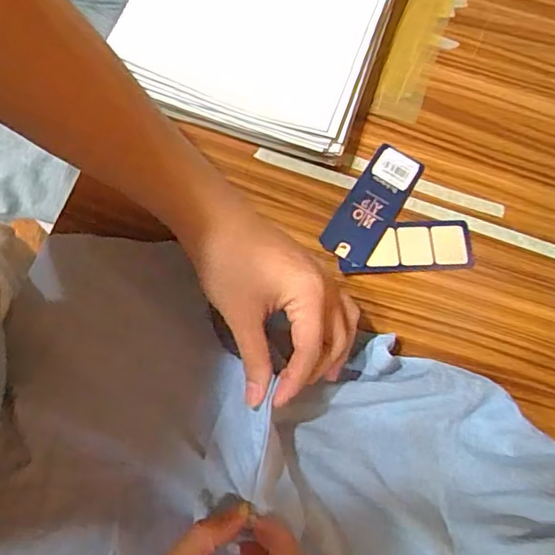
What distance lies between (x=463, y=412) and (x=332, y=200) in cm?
20.8

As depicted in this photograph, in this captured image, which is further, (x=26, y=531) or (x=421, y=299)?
(x=421, y=299)

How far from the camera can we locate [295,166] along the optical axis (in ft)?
1.70

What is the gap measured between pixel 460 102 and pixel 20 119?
0.39m

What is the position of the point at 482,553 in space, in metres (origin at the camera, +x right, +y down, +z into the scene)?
(0.146, 0.197, 0.409)

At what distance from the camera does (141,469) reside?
15.97 inches

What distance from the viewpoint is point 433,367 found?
0.46 meters

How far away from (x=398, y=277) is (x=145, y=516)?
0.900 feet

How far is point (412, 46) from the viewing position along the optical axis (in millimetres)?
548

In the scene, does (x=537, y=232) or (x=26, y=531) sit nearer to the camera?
(x=26, y=531)

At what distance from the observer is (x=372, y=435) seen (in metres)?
0.44

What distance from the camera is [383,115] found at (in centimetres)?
53.1

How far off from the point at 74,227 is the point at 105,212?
1.17 inches

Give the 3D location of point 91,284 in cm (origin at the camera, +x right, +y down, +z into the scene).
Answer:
(-15.1, 0.6, 46.5)

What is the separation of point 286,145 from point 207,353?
0.641ft

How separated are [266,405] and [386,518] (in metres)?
0.13

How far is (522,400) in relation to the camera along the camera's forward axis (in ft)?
1.52

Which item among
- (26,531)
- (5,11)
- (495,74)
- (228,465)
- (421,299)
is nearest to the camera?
(5,11)

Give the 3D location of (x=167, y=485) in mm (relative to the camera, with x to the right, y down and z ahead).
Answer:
(-80, 152, 419)

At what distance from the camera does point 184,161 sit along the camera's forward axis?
36.7 centimetres

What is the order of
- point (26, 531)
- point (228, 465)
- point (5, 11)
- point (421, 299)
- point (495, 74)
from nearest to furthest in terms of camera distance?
point (5, 11) → point (228, 465) → point (26, 531) → point (421, 299) → point (495, 74)

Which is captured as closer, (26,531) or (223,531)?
(223,531)

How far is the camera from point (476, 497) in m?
0.43
